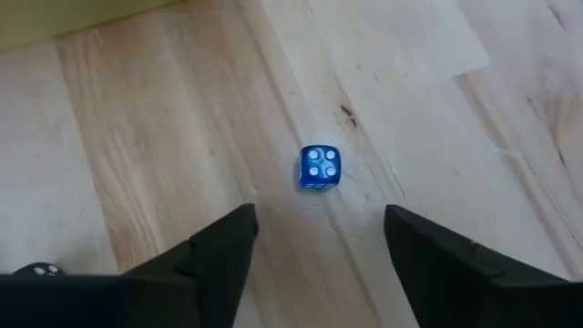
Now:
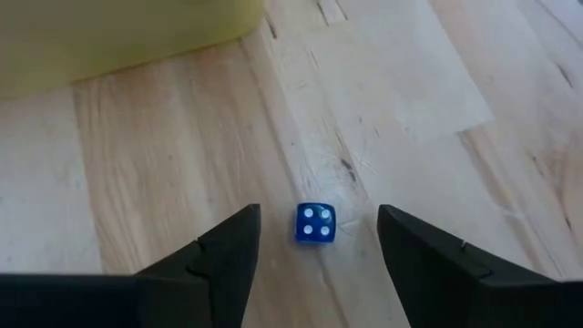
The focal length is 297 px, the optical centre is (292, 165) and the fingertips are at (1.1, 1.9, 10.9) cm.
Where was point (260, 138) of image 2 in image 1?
[259, 89]
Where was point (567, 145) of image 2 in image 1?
[559, 85]
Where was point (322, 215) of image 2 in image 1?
[327, 156]
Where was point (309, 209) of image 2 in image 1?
[313, 151]
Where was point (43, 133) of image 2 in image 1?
[29, 92]
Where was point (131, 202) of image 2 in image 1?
[130, 158]
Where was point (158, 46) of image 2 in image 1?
out of view
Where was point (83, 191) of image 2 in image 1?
[78, 149]
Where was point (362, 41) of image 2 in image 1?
out of view
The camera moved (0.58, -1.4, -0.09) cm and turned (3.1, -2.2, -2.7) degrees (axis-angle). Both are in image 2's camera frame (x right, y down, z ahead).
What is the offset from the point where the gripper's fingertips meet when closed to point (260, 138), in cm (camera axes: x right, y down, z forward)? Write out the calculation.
Same point in image 1: (259, 89)
Lens distortion: small
Corrected for the turn = (259, 89) rotated by (-3.1, 2.2, 2.7) degrees = (274, 105)
Parallax in y = 105 − 138 = -33 px
Pixels from centre = 105 − 165 = -60 px
Depth = (focal length × move down − pixels from centre × move ahead) ÷ parallax = (297 × (-1.4) − (-60) × (-0.09)) ÷ (-33) = (-415.8 − 5.4) ÷ (-33) = -421.2 ÷ (-33) = 12.8 cm
Right of the camera = (x − centre x) × depth ÷ focal length = (260 − 292) × 12.8 ÷ 297 = -1.4 cm
Down from the camera = (y − centre y) × depth ÷ focal length = (138 − 165) × 12.8 ÷ 297 = -1.2 cm
Offset = (right, down, depth) − fingertips = (-1.4, -1.2, 12.8) − (1.1, 1.9, 10.9) = (-2.5, -3.1, 1.9) cm
Would closing now pinch that exact spot? no
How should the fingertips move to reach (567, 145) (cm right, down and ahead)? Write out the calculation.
Same point in image 1: (559, 85)
Lens distortion: small
Corrected for the turn = (559, 85) rotated by (-3.1, 2.2, 2.7) degrees = (580, 113)
Parallax in y = 113 − 145 = -32 px
Pixels from centre = 113 − 165 = -52 px
Depth = (focal length × move down − pixels from centre × move ahead) ÷ parallax = (297 × (-1.4) − (-52) × (-0.09)) ÷ (-32) = (-415.8 − 4.68) ÷ (-32) = -420.48 ÷ (-32) = 13.1 cm
Right of the camera = (x − centre x) × depth ÷ focal length = (567 − 292) × 13.1 ÷ 297 = 12.1 cm
Down from the camera = (y − centre y) × depth ÷ focal length = (145 − 165) × 13.1 ÷ 297 = -0.9 cm
Offset = (right, down, depth) − fingertips = (12.1, -0.9, 13.1) − (1.1, 1.9, 10.9) = (11.0, -2.8, 2.2) cm
Would closing now pinch that exact spot? no
